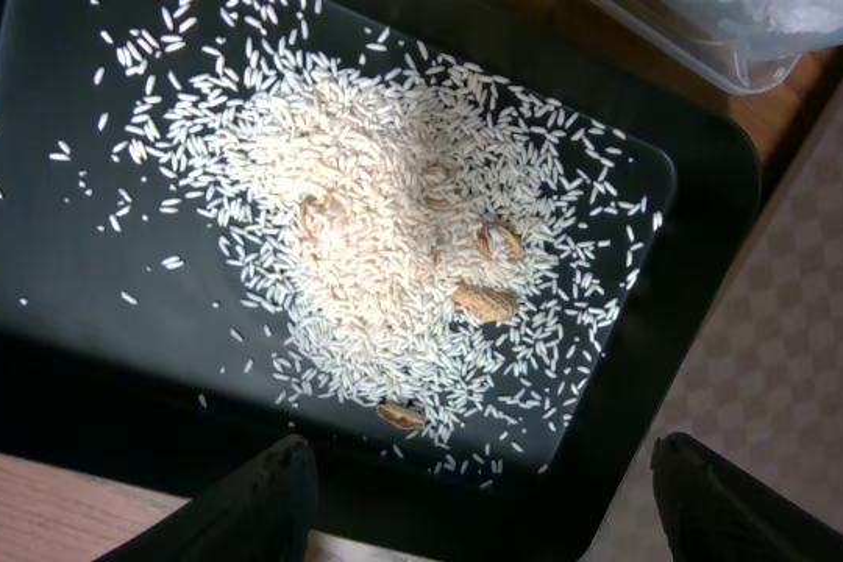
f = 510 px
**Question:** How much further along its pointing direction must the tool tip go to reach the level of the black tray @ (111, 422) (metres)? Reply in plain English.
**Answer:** The fingertips would draw level with the black tray @ (111, 422) after a forward move of 0.07m.

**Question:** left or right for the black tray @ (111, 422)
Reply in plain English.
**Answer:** With the gripper as reference, the black tray @ (111, 422) sits to the left.

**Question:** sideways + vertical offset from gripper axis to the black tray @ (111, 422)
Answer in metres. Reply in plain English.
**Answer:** The sideways and vertical offset from the gripper's axis to the black tray @ (111, 422) is 0.14m left and 0.06m down.

